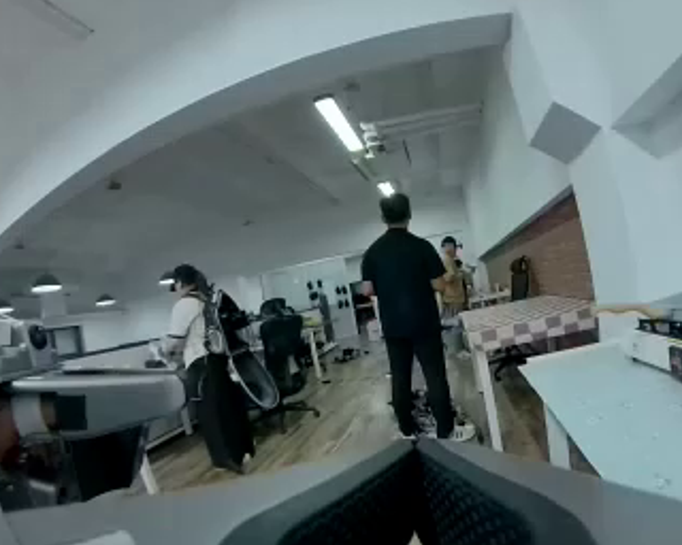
Question: Camera-to-point [418, 220] range?
Answer: 4.97 m

Question: Point [346, 50] and point [465, 54]: which one is nearer to the camera?
Answer: point [346, 50]

Question: Of point [659, 439] and point [265, 248], which one is farther from the camera?
Answer: point [265, 248]

Question: how far apart point [572, 339] and point [659, 439]
Answer: 2.09 m

